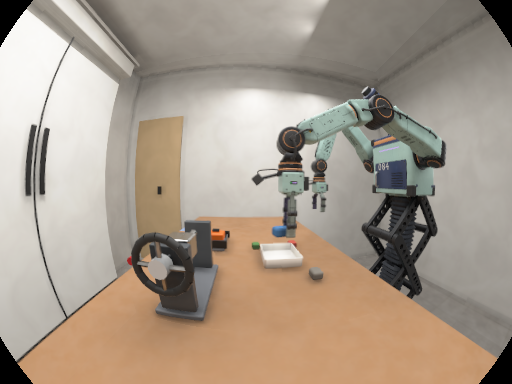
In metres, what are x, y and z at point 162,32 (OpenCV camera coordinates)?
(-0.999, -1.704, 1.151)

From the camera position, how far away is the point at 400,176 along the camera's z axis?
573 millimetres

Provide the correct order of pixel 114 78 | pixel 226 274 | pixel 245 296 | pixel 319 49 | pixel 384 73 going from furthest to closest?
pixel 384 73, pixel 319 49, pixel 114 78, pixel 226 274, pixel 245 296

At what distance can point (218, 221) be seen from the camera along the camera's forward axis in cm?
127.5

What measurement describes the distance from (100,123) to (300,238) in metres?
1.980

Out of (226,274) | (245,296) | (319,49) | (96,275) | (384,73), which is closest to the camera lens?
(245,296)

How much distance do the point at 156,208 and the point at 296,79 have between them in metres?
2.555

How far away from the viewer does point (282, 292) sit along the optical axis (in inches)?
15.79

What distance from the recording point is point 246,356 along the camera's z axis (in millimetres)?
199

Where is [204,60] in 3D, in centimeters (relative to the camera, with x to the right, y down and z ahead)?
(-67.8, -173.0, 181.6)

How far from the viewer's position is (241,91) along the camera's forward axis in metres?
2.041

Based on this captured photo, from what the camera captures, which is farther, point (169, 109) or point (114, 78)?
point (169, 109)

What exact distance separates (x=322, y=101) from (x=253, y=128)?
106.8 cm

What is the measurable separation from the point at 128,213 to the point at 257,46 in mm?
2719

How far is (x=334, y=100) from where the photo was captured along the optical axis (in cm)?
213.2

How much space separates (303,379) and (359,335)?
0.142 meters

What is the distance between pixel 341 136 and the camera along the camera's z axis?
85.02 inches

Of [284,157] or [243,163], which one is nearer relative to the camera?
[284,157]

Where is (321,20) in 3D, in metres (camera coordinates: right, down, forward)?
(0.645, -1.688, 1.071)

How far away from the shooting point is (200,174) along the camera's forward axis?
2.056m

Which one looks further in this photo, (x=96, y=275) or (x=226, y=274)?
(x=96, y=275)

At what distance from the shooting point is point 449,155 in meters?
1.026

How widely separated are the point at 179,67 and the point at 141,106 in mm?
767
